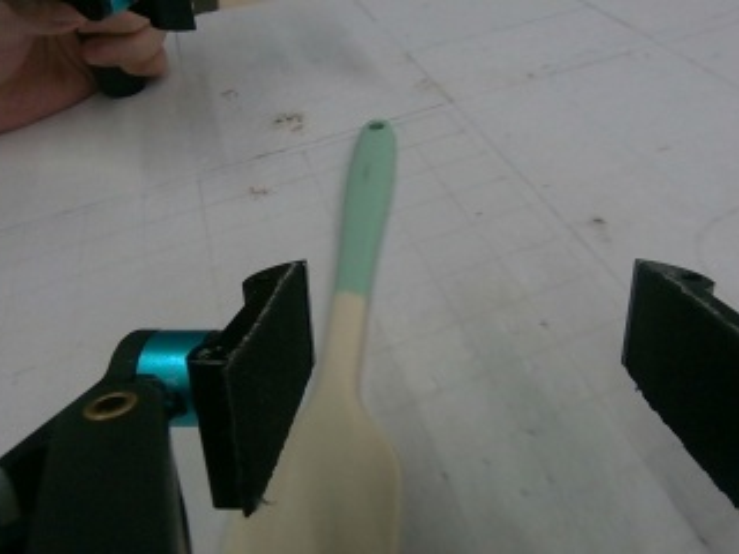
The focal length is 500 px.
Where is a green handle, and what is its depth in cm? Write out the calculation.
Position in the image: (375, 151)
Edge pixels: (345, 203), (388, 211)
Size in pixels = √((388 - 345)² + (211 - 203)²) = 44 px
True size ≈ 1.8 cm
Distance from the camera = focal length × true size / size in pixels = 500 × 1.8 / 44 = 20.5 cm
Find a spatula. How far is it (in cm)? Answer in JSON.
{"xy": [331, 511], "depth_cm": 12.3}
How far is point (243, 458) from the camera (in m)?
0.069
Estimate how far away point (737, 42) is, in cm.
27.1
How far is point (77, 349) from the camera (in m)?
0.164
